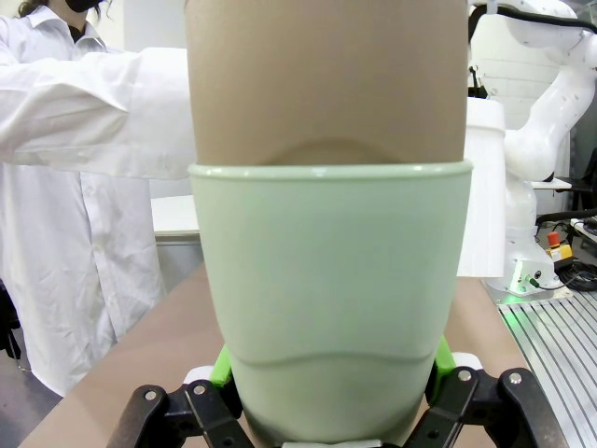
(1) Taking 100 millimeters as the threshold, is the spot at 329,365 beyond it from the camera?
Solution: no
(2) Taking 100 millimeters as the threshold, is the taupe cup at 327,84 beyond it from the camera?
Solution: no
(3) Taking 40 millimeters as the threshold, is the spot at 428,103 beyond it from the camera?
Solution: yes
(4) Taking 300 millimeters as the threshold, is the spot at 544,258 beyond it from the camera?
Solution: yes
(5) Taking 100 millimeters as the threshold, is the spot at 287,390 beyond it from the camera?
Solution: no
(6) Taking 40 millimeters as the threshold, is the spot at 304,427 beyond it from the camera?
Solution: yes
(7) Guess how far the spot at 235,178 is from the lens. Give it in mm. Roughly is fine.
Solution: 66 millimeters
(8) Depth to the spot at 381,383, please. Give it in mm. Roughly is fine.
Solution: 81 millimeters
